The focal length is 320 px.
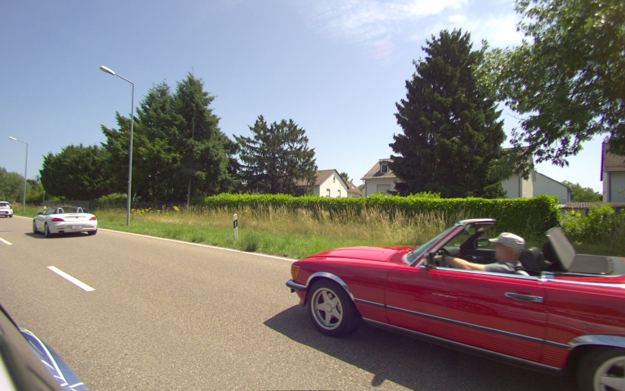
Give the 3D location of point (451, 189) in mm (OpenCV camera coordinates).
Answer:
(10018, -305, 22611)

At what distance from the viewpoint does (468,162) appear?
2222cm

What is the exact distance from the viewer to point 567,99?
28.3ft

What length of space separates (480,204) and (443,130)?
8.56 m

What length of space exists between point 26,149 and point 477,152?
48043 millimetres

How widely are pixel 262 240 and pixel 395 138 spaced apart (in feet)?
59.4

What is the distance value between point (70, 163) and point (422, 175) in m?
53.7

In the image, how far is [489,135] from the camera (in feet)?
78.4

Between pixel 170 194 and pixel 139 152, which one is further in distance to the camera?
pixel 170 194

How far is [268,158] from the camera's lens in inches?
1906

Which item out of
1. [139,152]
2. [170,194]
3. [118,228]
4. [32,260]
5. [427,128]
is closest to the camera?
[32,260]

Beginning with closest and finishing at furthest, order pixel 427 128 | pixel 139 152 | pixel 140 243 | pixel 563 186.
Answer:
pixel 140 243 → pixel 427 128 → pixel 139 152 → pixel 563 186

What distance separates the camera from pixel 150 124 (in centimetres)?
3896

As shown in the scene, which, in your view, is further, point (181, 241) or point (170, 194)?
point (170, 194)

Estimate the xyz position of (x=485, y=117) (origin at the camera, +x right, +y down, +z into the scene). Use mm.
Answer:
(12762, -5377, 23322)

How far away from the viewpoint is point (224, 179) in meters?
33.9

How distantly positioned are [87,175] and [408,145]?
4972 cm

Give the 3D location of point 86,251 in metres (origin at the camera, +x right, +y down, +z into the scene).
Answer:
(-6.38, 1.58, 9.37)

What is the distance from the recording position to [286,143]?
48.7m

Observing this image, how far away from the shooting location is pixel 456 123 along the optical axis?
89.9 feet

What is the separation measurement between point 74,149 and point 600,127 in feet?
216

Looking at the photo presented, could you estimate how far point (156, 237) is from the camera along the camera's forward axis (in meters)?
13.2

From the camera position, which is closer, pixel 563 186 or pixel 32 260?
pixel 32 260
